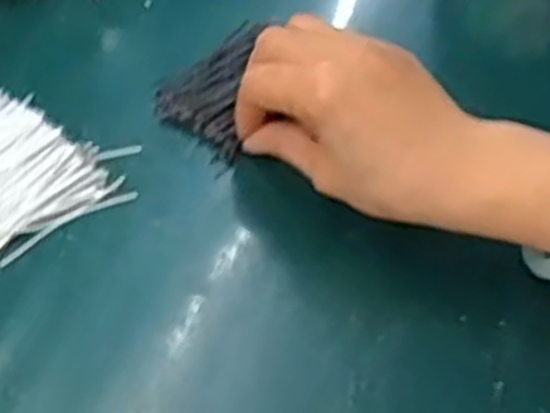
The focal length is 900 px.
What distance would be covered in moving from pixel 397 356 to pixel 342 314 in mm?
33

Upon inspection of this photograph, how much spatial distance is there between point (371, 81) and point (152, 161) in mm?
133

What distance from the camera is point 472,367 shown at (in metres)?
0.423

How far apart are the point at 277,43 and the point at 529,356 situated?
18.9 centimetres

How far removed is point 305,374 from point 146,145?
160mm

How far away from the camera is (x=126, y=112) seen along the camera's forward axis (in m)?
0.507

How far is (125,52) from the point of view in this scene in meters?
0.537

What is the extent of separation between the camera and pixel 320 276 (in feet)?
1.485

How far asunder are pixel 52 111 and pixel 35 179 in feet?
0.157

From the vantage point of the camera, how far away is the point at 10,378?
40.2 cm

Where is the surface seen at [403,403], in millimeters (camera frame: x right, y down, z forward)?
(56, 88, 409)

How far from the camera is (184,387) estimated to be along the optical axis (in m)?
0.406

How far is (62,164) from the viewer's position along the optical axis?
0.476 m

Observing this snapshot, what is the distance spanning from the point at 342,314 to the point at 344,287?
0.051 ft

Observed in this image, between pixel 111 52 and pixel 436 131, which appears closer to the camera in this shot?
pixel 436 131

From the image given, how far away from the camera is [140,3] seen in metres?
0.566

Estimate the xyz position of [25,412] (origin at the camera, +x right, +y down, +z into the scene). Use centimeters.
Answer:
(-11.2, 9.3, 39.2)

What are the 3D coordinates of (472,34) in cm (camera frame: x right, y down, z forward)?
(13.0, -11.4, 64.3)

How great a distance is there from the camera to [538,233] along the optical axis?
1.368ft
